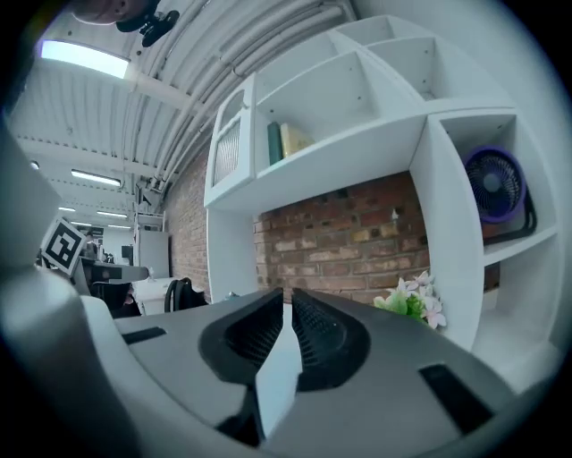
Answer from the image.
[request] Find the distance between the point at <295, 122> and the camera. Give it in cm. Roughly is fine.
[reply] Estimated at 49 cm.
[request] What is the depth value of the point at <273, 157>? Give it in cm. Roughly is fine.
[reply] About 42 cm.
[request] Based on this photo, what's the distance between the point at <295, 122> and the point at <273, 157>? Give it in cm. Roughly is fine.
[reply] My estimate is 24 cm.
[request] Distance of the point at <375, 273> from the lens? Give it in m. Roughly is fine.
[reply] 0.43 m or so.
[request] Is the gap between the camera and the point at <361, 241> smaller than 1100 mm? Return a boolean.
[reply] true
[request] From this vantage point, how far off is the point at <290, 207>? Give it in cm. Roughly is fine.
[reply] I'd estimate 67 cm.
